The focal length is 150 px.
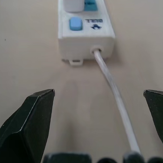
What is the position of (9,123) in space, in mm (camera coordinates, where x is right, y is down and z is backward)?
(-30, 17, -62)

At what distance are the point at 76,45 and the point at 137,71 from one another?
0.07m

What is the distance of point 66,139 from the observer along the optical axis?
11.2cm

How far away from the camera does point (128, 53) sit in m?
0.17

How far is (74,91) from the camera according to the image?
5.49 inches

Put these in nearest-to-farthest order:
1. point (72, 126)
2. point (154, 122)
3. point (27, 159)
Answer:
point (27, 159), point (154, 122), point (72, 126)

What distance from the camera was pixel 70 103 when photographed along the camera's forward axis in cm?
13.1

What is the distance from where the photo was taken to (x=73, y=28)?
141 millimetres

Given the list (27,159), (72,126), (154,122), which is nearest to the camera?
(27,159)

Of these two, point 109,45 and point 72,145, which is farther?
point 109,45

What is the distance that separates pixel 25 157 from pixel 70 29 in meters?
0.11

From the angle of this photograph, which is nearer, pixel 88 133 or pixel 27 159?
pixel 27 159

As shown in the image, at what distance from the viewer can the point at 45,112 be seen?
82 millimetres

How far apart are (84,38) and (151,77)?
0.08 m

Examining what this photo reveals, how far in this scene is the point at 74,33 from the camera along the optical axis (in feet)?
0.45

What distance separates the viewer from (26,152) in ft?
0.20

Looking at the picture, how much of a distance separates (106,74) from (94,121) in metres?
0.05

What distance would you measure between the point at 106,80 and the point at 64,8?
0.09 m

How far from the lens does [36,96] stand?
7.7cm

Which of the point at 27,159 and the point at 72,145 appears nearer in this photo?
the point at 27,159

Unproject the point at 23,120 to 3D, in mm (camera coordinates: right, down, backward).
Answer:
(-24, 16, -63)

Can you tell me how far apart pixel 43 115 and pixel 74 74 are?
7.9 centimetres

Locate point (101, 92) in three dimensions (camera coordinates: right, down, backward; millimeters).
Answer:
(19, 11, -139)
